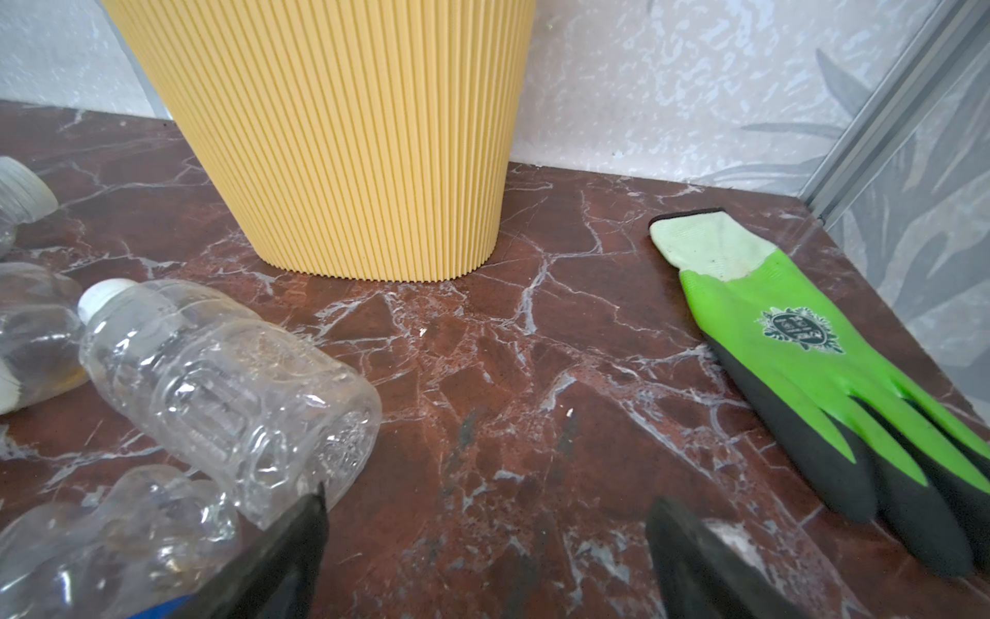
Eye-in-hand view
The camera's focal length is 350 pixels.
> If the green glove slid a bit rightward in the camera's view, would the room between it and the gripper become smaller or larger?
larger
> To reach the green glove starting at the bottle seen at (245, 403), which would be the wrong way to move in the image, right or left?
left
